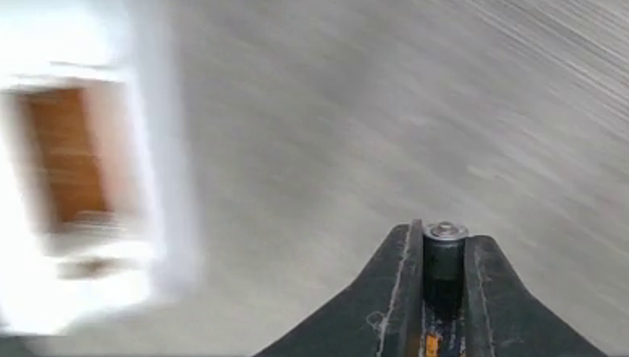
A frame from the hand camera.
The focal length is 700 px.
Between the point at x=62, y=245 and the point at x=386, y=104, how much farther out is the latter, in centimetres?
Approximately 9.0 centimeters
What distance separates the dark battery at x=443, y=322 from the camera, in centimetres?
Approximately 13.5 centimeters
The point at x=260, y=310 is how far from the camera, in centimetres?
Approximately 29.2 centimeters
Quick one: depth of the point at x=613, y=117, in centimetres?
Approximately 23.9 centimeters
